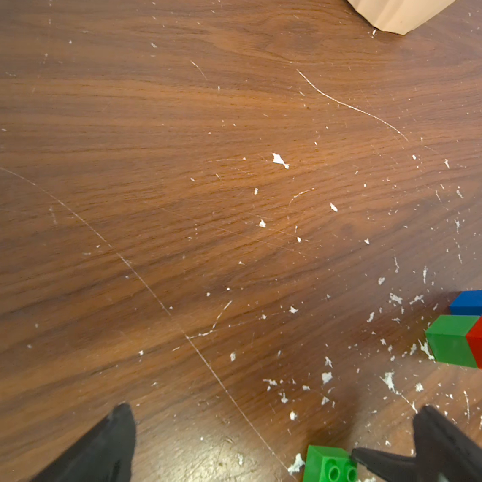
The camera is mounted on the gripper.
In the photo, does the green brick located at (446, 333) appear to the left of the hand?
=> No
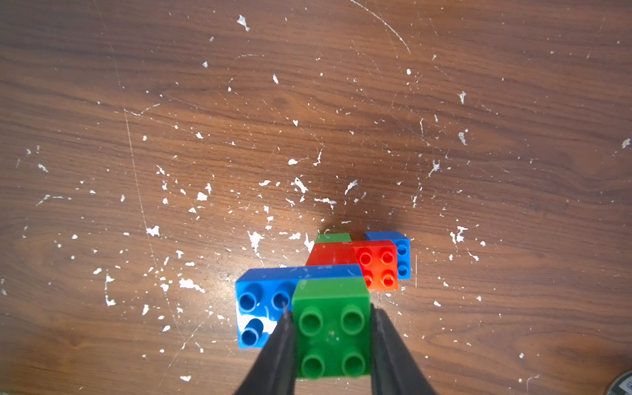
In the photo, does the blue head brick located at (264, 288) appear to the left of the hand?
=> Yes
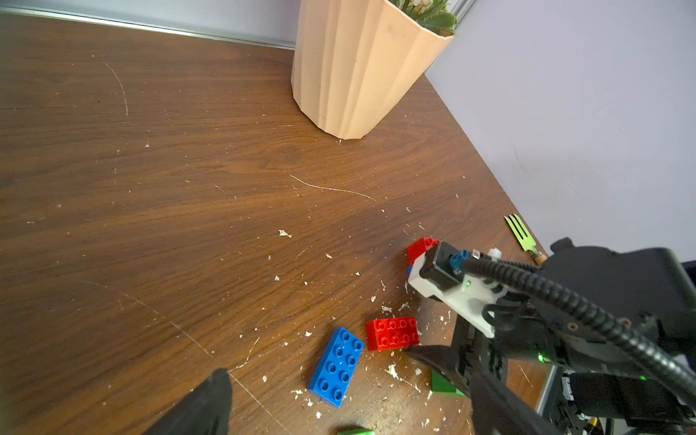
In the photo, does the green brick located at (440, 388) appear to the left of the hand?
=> No
